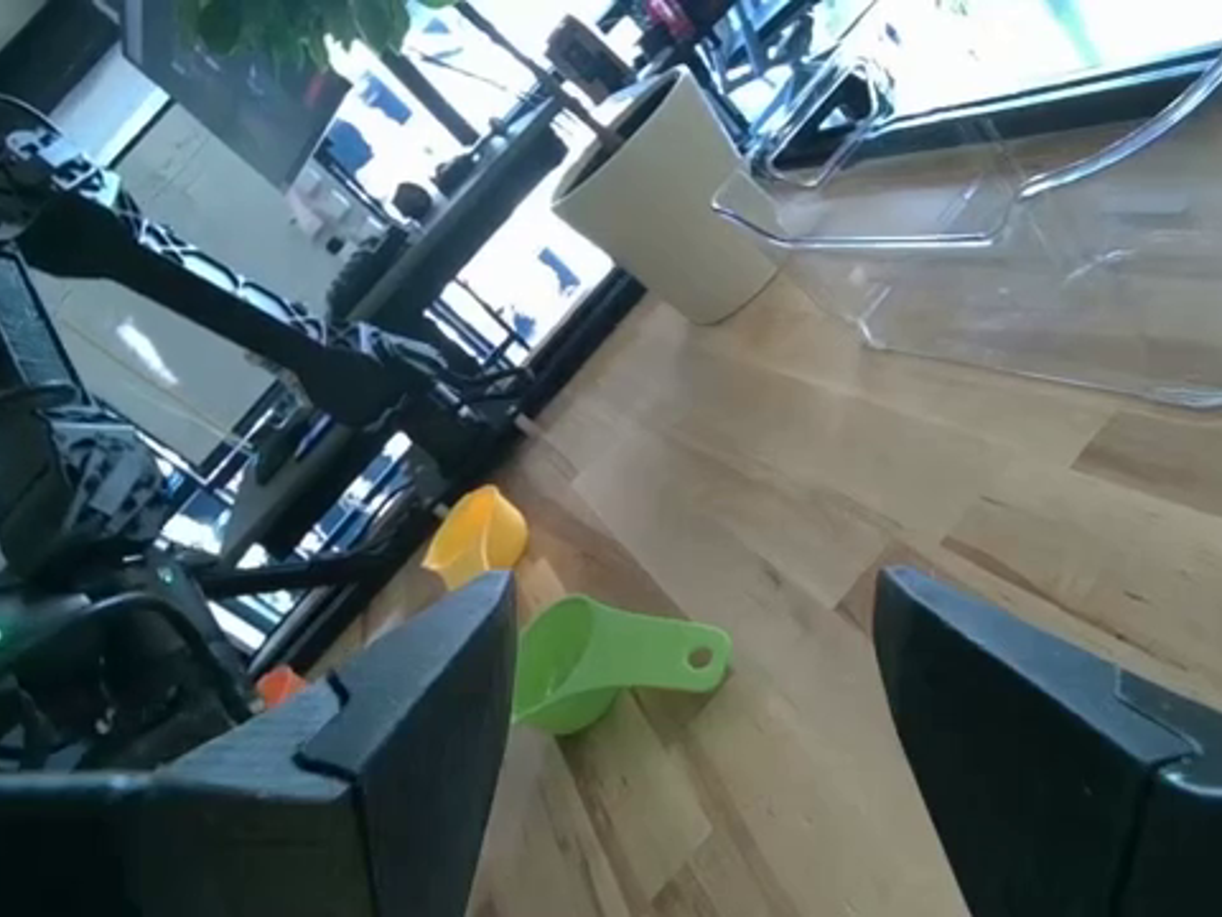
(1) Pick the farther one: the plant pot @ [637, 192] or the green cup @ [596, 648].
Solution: the plant pot
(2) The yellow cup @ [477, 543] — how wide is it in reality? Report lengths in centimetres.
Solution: approximately 7.1 cm
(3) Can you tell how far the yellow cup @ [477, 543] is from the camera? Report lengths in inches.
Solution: approximately 21.1 in
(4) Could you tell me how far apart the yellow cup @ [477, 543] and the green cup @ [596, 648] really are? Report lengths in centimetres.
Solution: approximately 19.0 cm
